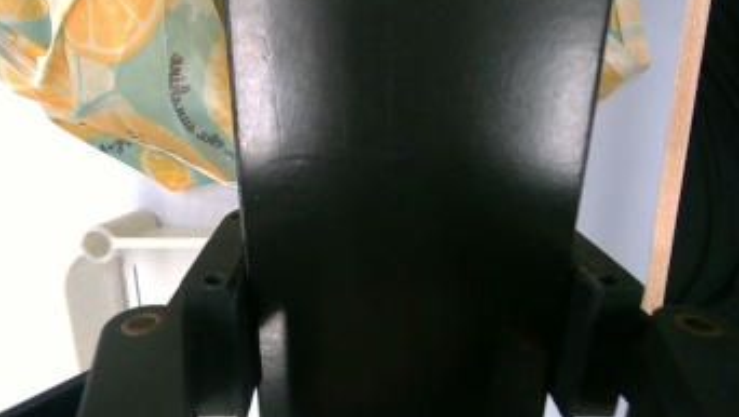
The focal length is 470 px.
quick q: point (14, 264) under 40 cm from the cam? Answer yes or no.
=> yes
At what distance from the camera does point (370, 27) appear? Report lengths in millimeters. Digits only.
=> 67
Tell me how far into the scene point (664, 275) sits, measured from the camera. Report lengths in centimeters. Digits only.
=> 21.8
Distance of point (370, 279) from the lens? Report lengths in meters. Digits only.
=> 0.078
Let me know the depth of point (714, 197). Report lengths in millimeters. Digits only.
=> 289
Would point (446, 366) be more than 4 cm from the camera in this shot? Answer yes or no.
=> yes
